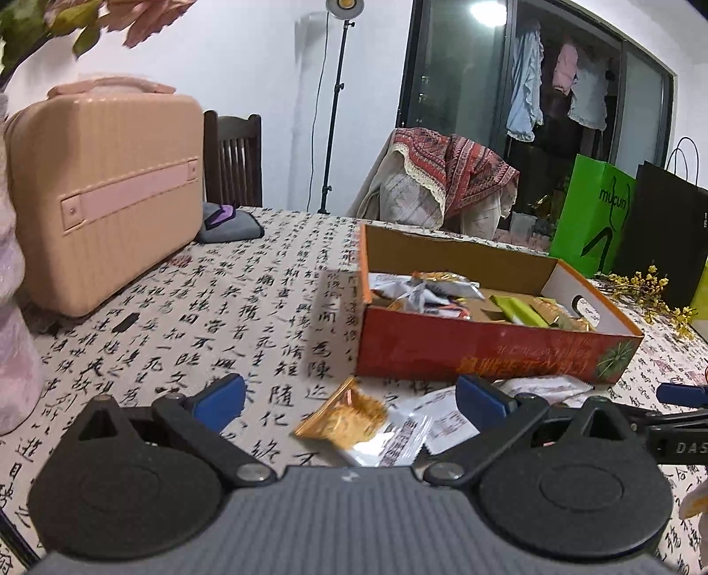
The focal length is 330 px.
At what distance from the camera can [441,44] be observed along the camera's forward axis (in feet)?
5.153

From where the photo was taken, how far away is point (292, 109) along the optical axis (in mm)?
1608

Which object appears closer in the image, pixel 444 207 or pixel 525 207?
pixel 444 207

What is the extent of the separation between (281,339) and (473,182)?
1100 millimetres

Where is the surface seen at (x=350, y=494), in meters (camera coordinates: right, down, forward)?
(0.000, 0.037, 0.054)

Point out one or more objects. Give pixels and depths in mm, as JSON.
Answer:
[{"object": "pink hard case", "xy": [106, 190], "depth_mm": 262}, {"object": "grey pouch", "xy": [226, 224], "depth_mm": 553}, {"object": "gold cracker packet", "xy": [350, 414], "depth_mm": 221}, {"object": "open orange-red cardboard box", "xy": [487, 350], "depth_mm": 264}]

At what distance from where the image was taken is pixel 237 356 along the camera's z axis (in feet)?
0.917

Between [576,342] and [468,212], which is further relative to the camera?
[468,212]

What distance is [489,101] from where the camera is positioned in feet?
5.699

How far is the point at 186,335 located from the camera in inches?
11.52

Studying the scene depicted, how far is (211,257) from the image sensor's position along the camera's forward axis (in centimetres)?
45.4

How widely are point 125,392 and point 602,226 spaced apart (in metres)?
0.852

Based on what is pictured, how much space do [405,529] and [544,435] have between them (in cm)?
6.1

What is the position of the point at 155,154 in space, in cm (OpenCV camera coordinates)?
(-24.0, -17.2, 32.7)

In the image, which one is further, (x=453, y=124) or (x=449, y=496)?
(x=453, y=124)

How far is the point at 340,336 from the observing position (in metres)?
0.330

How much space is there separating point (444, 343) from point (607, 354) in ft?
0.650

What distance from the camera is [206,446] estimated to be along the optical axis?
0.219ft
